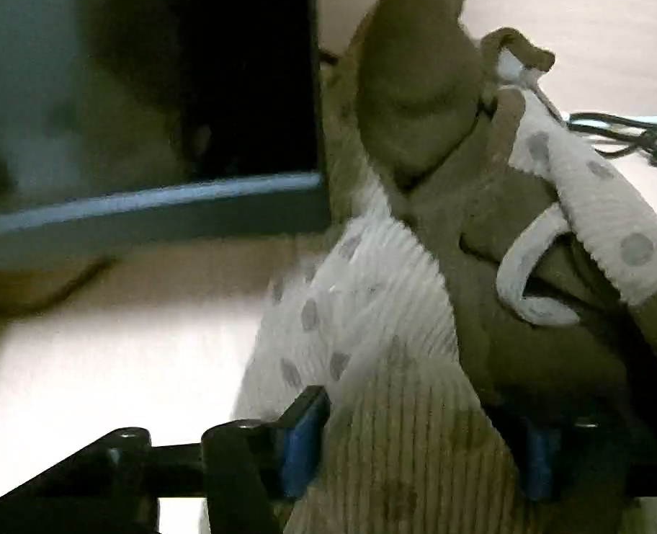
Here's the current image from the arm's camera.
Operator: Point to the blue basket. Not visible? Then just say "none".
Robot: none
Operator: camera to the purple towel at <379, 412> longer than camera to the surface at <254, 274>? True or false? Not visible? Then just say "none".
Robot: none
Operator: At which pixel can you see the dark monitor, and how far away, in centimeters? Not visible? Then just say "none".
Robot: <50, 9>, 11.8 centimeters
